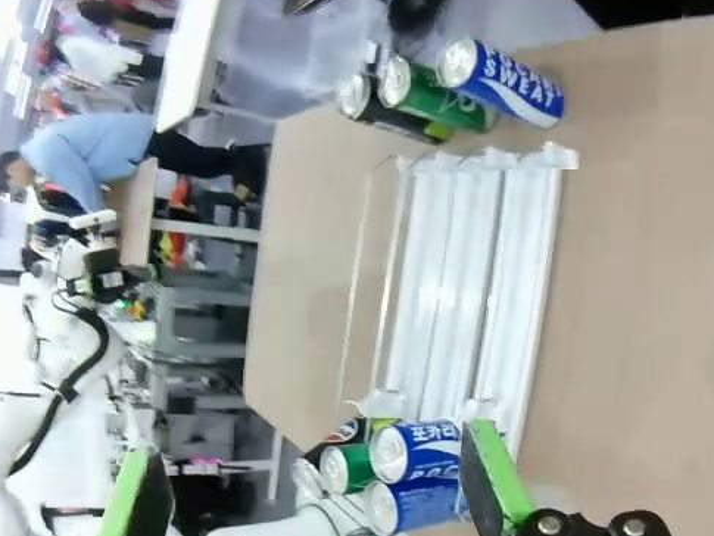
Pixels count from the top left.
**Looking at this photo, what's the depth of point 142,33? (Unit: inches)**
Approx. 154.2in

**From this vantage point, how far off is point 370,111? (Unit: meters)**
Approx. 0.693m

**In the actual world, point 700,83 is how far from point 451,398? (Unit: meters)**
Approx. 0.487m

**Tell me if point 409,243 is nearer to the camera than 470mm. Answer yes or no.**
No

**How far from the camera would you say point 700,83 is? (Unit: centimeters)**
Approx. 42.5cm

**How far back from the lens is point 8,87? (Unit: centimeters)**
Approx. 368.6cm

